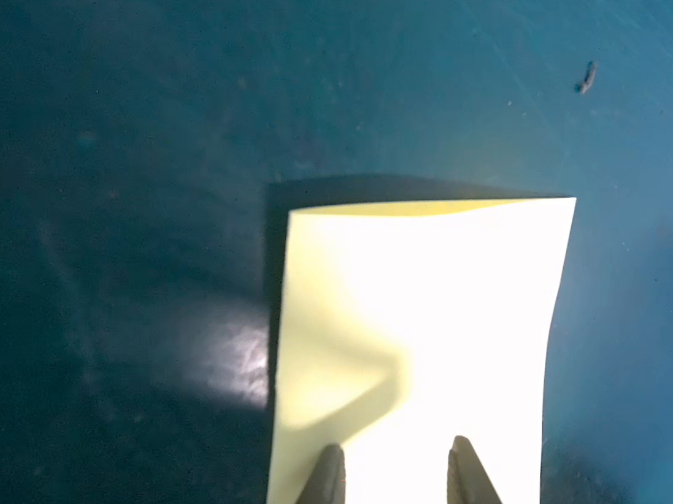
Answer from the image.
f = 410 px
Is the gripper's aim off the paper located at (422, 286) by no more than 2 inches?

Yep.

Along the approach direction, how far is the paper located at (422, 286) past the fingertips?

Approximately 2.0 centimeters.

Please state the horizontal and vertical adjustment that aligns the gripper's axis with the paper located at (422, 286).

Right by 0.7 centimeters and up by 2.5 centimeters.

